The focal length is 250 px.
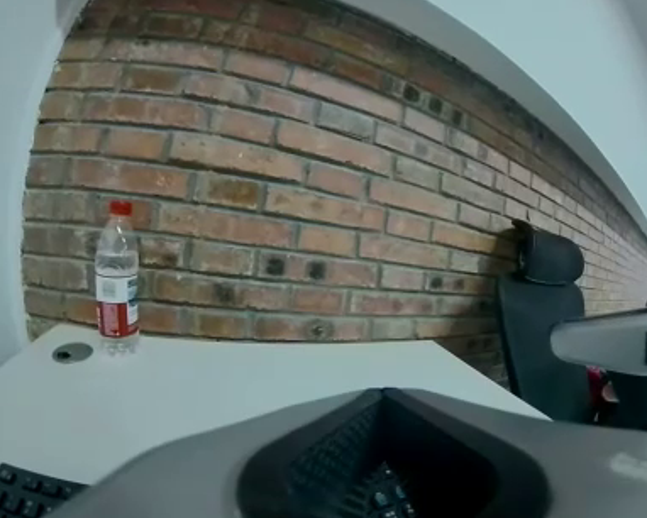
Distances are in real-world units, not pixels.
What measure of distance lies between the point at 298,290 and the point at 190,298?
194mm

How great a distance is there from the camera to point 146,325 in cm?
42.0

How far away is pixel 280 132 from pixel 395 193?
0.825 ft

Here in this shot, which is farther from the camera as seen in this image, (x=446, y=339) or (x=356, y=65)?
(x=446, y=339)

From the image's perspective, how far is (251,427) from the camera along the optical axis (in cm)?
7.5

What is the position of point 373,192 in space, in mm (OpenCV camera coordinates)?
(96, -134, 491)

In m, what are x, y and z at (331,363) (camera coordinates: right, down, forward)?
(0.010, 0.183, 0.430)

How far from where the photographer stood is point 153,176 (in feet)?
1.30

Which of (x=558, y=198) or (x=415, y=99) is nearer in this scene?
(x=415, y=99)

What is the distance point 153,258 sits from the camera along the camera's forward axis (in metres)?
0.41

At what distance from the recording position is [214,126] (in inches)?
16.09

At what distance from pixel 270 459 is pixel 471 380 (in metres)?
0.47

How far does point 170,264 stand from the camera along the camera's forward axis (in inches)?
16.57

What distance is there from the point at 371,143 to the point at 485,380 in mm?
514

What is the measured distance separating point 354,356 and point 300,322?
0.12 m

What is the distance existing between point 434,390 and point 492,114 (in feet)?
2.26

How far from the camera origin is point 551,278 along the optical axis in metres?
0.50

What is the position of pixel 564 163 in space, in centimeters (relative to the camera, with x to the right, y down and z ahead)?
(85.0, -36.6, 64.4)

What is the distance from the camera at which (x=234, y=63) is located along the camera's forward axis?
397 millimetres

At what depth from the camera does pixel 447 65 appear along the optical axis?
48.6 centimetres

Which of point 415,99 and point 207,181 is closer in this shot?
point 207,181
